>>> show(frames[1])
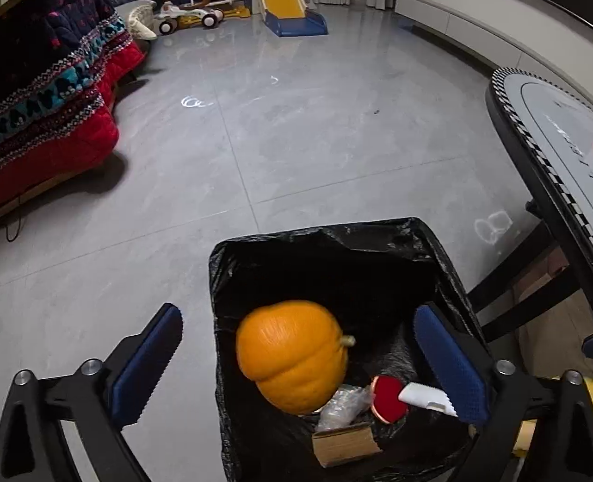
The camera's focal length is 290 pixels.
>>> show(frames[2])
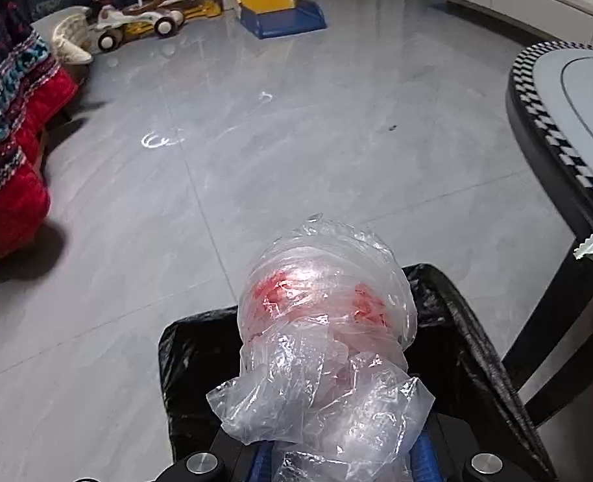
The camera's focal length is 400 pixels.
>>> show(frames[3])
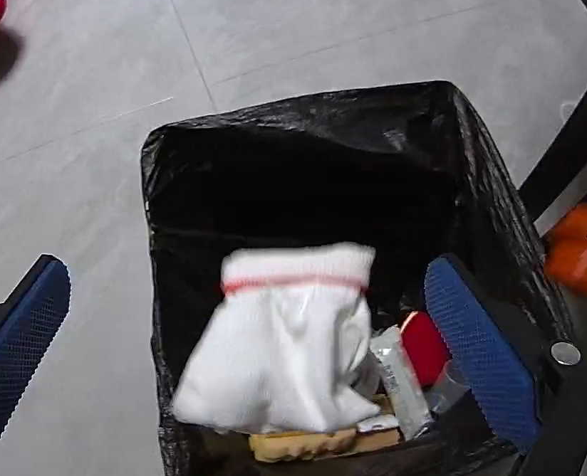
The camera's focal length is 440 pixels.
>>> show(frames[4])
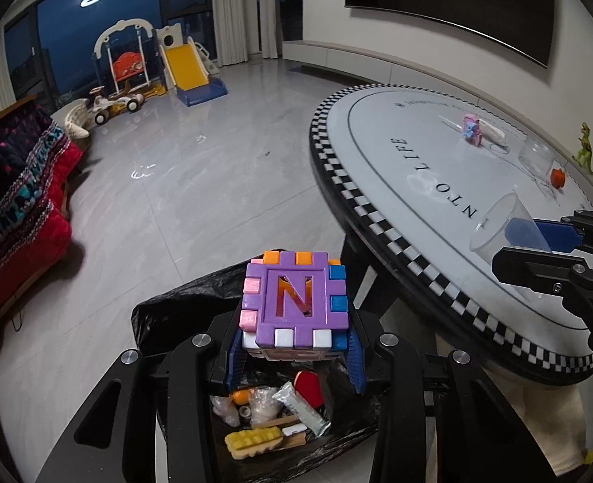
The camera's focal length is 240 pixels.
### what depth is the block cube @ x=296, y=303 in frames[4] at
The range from the camera to the block cube @ x=296, y=303 in frames[4] is 8.6cm.

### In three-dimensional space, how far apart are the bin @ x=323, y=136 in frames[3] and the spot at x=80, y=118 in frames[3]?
Going straight from the bin @ x=323, y=136 in frames[3] to the spot at x=80, y=118 in frames[3] covers 49.8cm.

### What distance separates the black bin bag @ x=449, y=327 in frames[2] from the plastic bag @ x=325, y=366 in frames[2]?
distance from the black bin bag @ x=449, y=327 in frames[2] to the plastic bag @ x=325, y=366 in frames[2] is roughly 32.4cm

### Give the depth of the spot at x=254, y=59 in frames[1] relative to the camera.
The range from the camera to the spot at x=254, y=59 in frames[1] is 128.3cm.

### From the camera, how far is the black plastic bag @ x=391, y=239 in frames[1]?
Along the camera's viewing axis, the black plastic bag @ x=391, y=239 in frames[1] is 37.6cm out.

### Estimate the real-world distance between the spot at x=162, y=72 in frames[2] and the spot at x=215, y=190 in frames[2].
The estimated distance from the spot at x=215, y=190 in frames[2] to the spot at x=162, y=72 in frames[2] is 106.4cm.

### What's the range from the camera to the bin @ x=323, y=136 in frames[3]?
Along the camera's viewing axis, the bin @ x=323, y=136 in frames[3] is 37.6cm out.

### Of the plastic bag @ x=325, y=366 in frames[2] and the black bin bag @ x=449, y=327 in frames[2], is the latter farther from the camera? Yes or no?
Yes

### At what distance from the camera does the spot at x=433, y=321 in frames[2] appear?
Relative to the camera, the spot at x=433, y=321 in frames[2] sits at a depth of 38.1cm.

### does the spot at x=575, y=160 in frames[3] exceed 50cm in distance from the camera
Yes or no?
No

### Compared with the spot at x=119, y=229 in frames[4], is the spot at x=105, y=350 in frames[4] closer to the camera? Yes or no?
Yes

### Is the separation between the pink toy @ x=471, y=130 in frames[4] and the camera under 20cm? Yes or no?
No

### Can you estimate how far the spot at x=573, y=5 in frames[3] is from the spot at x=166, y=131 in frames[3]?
A straight line from the spot at x=166, y=131 in frames[3] to the spot at x=573, y=5 in frames[3] would be 100.9cm long.

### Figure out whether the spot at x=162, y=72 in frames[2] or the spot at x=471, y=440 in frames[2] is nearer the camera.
Of the two, the spot at x=471, y=440 in frames[2] and the spot at x=162, y=72 in frames[2], the one nearest the camera is the spot at x=471, y=440 in frames[2].

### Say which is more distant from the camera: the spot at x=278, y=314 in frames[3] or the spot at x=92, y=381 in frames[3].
Of the spot at x=278, y=314 in frames[3] and the spot at x=92, y=381 in frames[3], the one farther from the camera is the spot at x=92, y=381 in frames[3].

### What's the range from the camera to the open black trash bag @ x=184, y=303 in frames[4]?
Looking through the camera, the open black trash bag @ x=184, y=303 in frames[4] is about 36.9cm away.

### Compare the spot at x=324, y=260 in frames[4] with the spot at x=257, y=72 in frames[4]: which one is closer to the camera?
Depth-wise, of the spot at x=324, y=260 in frames[4] and the spot at x=257, y=72 in frames[4], the nearer is the spot at x=324, y=260 in frames[4].

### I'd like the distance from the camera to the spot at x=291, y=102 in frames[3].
The spot at x=291, y=102 in frames[3] is at a depth of 38.6cm.

